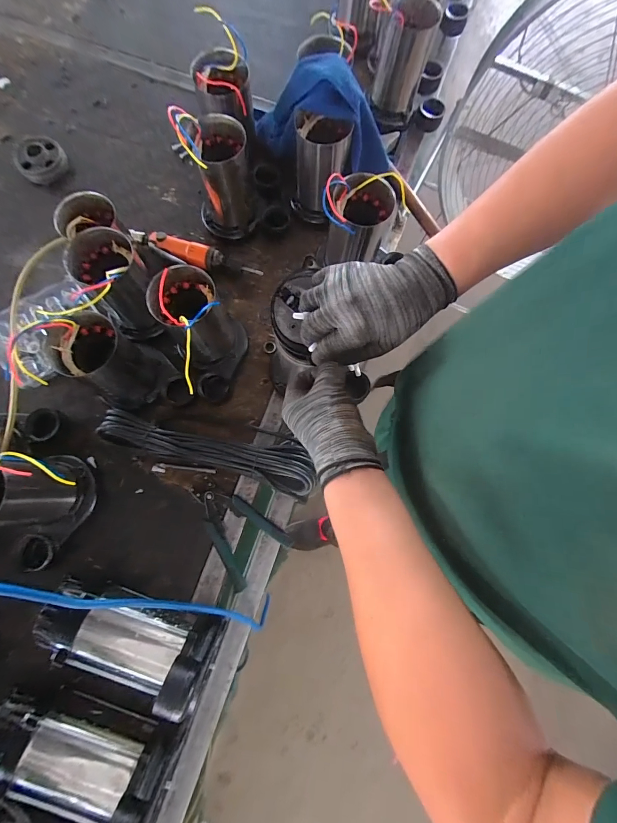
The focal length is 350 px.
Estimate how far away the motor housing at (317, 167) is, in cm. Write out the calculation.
Opposite edges: (326, 116), (308, 222)
Real size across the view ≈ 18.9 cm
Size in the image = √((326 − 308)² + (222 − 116)²) = 108 px
Distance from the camera = focal length × real size / size in the image = 350 × 18.9 / 108 = 61.2 cm
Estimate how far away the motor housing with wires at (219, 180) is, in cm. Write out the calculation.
Opposite edges: (181, 107), (226, 239)
Real size across the view ≈ 24.1 cm
Size in the image = √((226 − 181)² + (239 − 107)²) = 139 px
Distance from the camera = focal length × real size / size in the image = 350 × 24.1 / 139 = 60.7 cm
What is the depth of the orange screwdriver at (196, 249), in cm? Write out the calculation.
Opposite edges: (129, 237), (263, 274)
Real size across the view ≈ 26.1 cm
Size in the image = √((263 − 129)² + (274 − 237)²) = 139 px
Distance from the camera = focal length × real size / size in the image = 350 × 26.1 / 139 = 65.7 cm
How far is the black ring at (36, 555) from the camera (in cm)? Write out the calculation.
Opposite edges: (37, 533), (37, 572)
Real size across the view ≈ 5.7 cm
Size in the image = 572 − 533 = 39 px
Distance from the camera = focal length × real size / size in the image = 350 × 5.7 / 39 = 51.2 cm
